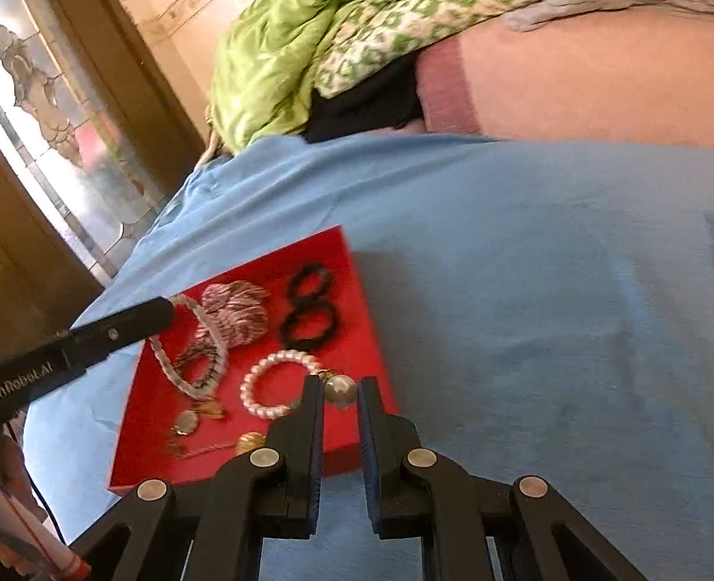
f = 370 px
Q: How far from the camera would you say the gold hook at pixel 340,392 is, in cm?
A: 13.0
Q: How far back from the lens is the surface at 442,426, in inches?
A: 8.6
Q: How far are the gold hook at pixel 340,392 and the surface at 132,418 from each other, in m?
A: 0.258
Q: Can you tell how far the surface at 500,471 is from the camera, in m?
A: 0.182
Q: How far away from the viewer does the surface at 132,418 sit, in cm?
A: 27.3
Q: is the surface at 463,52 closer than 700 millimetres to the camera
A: yes
